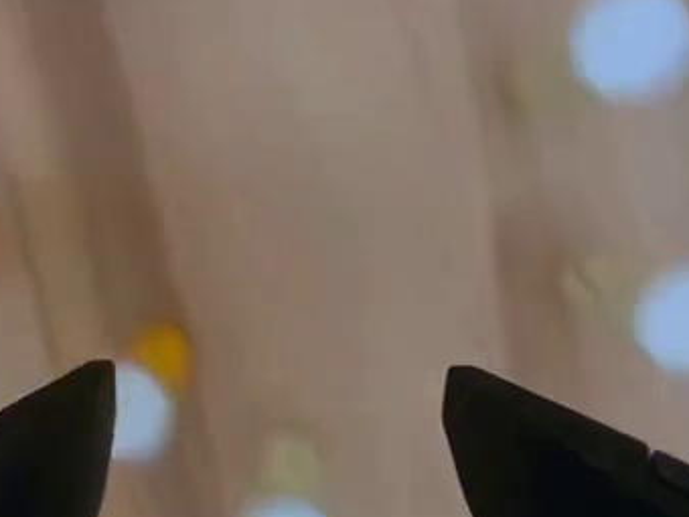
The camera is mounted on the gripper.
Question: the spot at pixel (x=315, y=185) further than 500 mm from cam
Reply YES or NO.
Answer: NO.

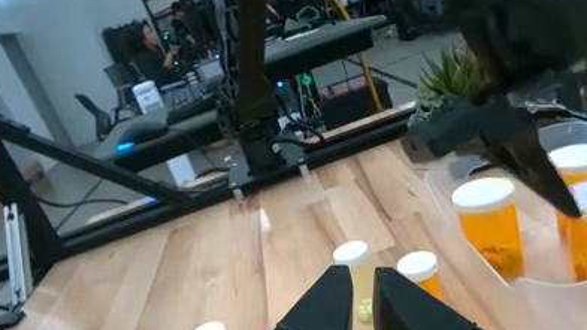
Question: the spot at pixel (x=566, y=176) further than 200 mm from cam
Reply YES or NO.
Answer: YES.

